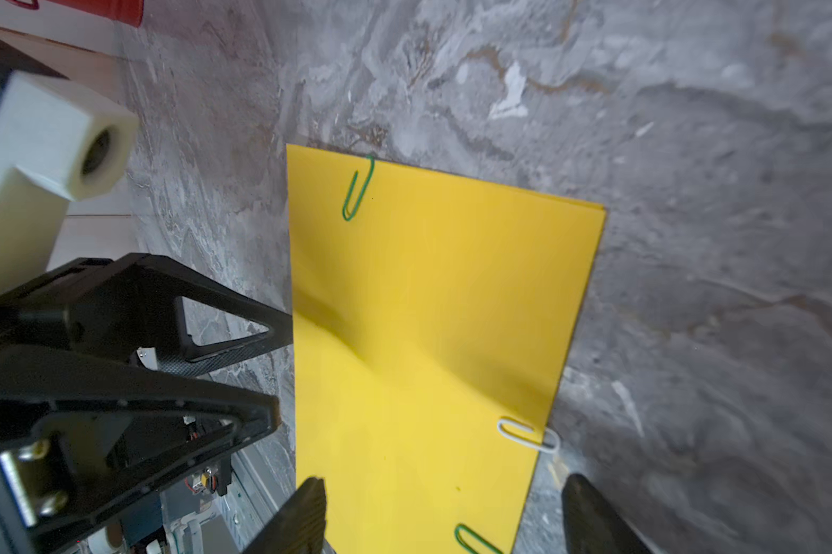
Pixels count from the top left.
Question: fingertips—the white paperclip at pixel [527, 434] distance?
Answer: 3.2 cm

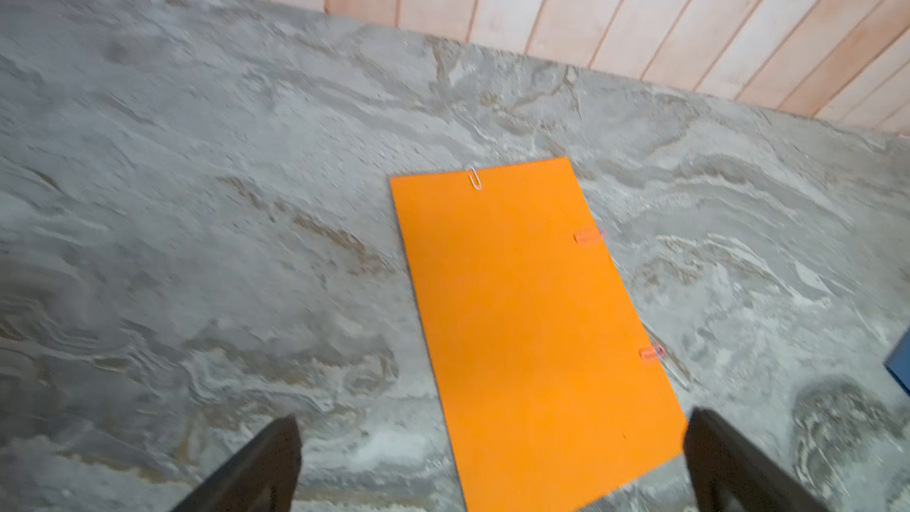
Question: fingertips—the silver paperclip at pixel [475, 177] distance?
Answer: 22.5 cm

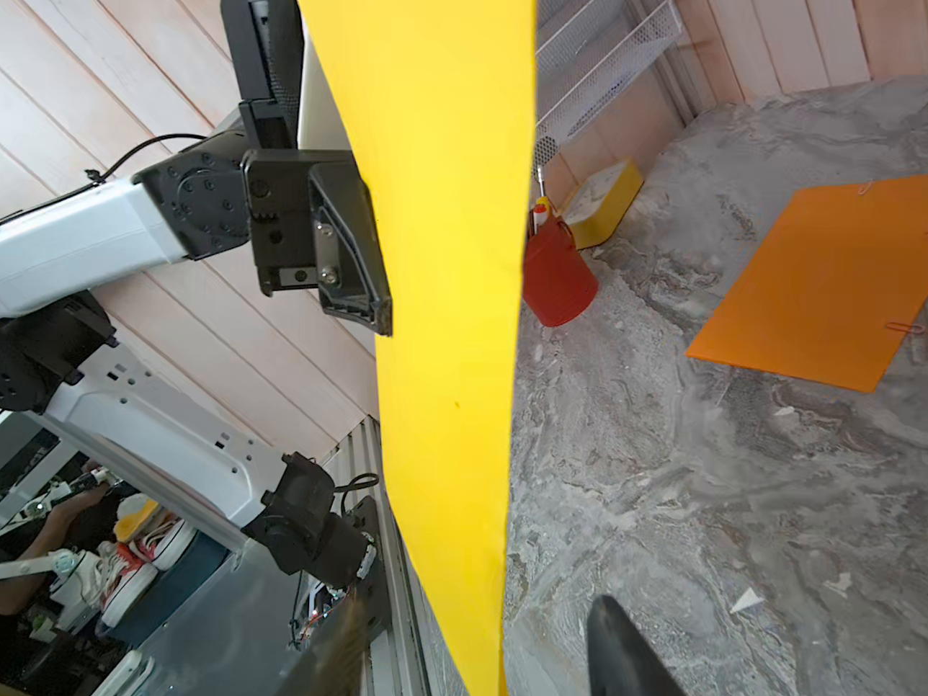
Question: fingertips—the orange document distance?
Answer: 43.5 cm

